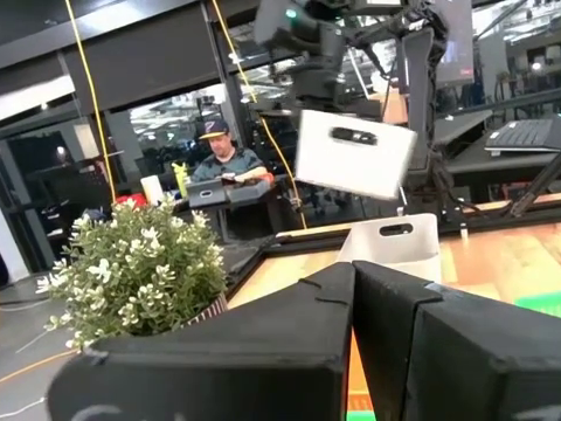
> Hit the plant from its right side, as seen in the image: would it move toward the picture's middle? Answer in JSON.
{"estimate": "no"}
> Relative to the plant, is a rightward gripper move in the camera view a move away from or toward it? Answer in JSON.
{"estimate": "away from"}
